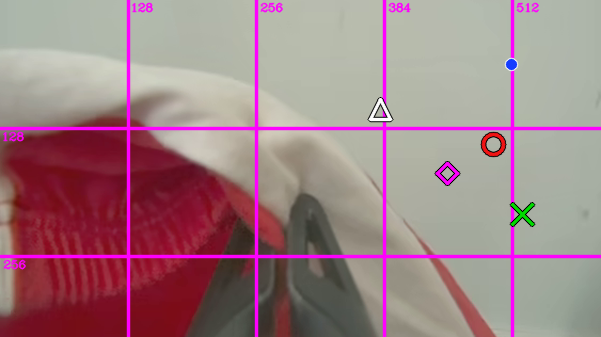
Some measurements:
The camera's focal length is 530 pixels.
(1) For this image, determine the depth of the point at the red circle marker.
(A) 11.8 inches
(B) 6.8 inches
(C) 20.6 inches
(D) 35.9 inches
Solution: (C)
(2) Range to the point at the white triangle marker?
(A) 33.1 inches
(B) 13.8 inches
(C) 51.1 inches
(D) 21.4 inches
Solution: (D)
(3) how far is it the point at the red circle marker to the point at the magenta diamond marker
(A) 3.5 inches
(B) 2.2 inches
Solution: (B)
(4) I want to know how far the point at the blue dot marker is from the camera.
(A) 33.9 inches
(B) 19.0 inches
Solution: (B)
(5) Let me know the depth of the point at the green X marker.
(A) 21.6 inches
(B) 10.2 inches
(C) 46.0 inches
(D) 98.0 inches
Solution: (A)
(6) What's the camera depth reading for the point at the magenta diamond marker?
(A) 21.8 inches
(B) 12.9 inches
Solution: (A)
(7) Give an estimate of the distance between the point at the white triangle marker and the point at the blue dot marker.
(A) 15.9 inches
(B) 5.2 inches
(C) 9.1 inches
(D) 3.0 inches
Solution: (B)
